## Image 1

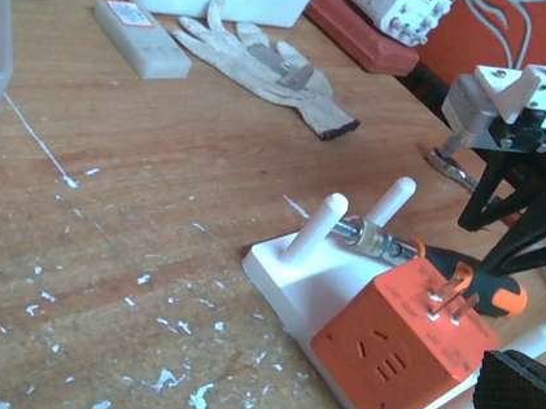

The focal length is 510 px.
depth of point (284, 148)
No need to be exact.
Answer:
45 cm
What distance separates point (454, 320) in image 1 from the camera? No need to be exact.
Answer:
26 cm
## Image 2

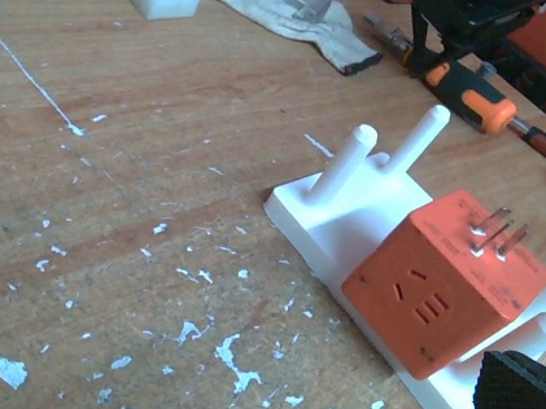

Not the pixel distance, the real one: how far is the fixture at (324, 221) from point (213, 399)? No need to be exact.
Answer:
12 cm
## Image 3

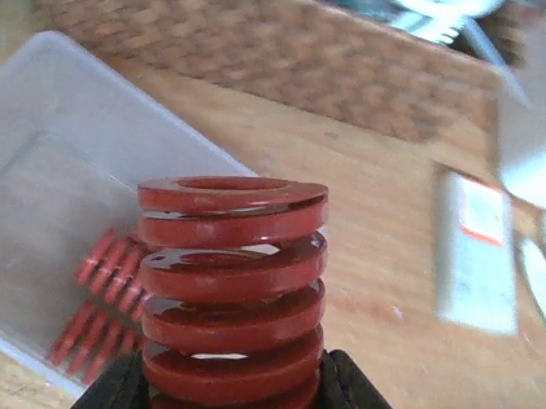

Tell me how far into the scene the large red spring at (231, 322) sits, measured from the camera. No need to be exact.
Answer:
7 cm
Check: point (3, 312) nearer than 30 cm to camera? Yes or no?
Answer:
yes
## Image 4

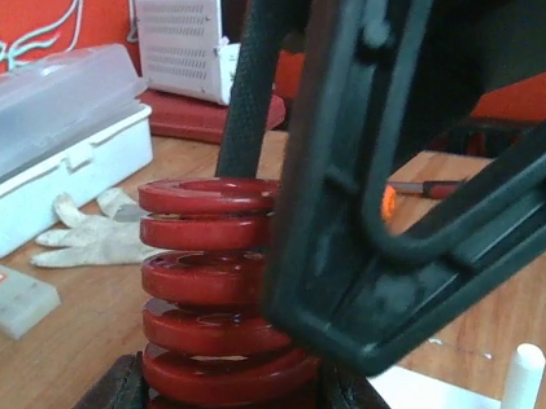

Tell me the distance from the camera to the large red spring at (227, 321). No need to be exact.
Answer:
6 cm
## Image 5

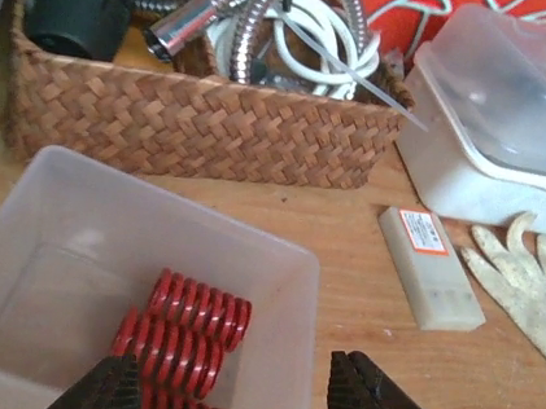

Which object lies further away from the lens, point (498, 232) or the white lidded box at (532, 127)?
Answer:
point (498, 232)
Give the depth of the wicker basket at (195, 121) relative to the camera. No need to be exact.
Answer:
30 cm
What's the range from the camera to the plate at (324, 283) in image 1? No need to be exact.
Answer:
33 cm
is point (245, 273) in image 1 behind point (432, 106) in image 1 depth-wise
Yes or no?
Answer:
no
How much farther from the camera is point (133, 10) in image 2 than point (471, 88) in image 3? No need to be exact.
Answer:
10 cm
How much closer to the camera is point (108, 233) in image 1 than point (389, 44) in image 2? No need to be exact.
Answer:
26 cm
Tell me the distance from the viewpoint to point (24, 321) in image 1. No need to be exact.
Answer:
23 cm
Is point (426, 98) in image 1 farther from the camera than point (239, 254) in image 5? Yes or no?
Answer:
yes
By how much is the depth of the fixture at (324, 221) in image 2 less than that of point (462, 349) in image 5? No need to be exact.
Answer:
7 cm
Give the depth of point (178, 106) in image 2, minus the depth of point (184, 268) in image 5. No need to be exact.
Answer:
6 cm
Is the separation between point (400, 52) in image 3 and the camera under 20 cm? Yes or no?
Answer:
no
